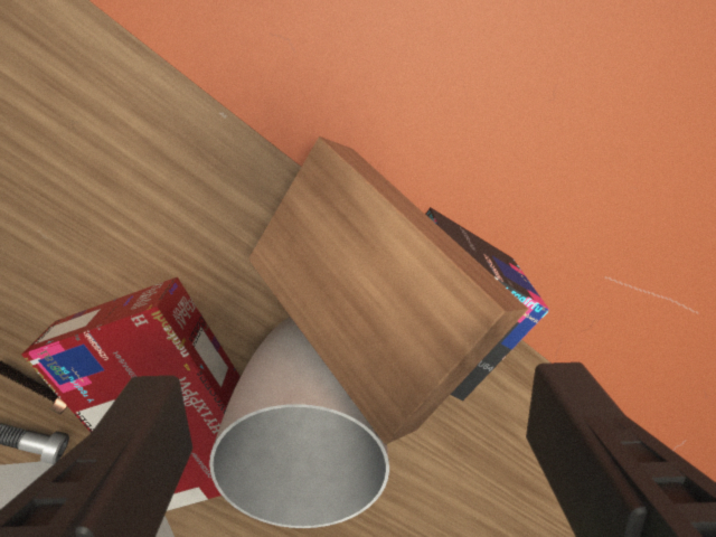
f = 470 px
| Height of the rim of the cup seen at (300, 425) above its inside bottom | 6.4 cm |
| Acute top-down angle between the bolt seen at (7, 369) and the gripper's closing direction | 44° |
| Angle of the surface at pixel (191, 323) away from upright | 0° |
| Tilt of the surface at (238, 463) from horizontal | 88° |
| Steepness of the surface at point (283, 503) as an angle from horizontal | 89° |
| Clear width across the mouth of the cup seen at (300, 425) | 6.1 cm |
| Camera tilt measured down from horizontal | 63° |
